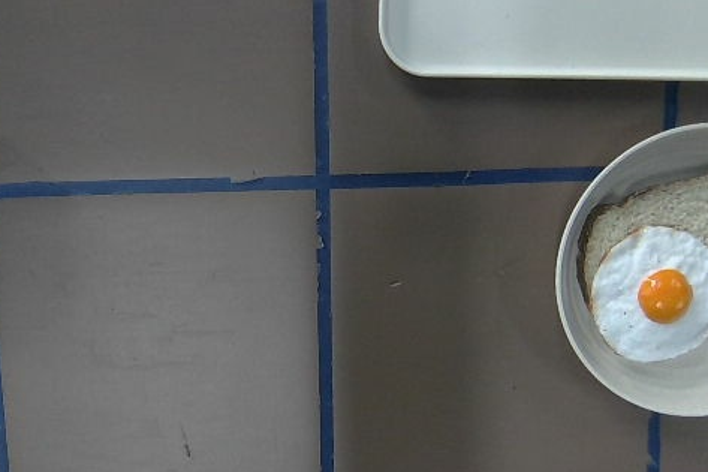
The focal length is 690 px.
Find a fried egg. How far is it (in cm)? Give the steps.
Location: (659, 286)
Opposite edges: (608, 344), (706, 246)
Size in pixels = √((706 − 608)² + (344 − 246)²) = 139 px
Real size ≈ 9.0 cm
Distance from the camera = focal length × real size / size in pixels = 690 × 9.0 / 139 = 44.7 cm
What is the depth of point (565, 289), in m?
0.470
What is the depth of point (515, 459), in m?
0.511
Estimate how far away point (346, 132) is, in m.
0.480
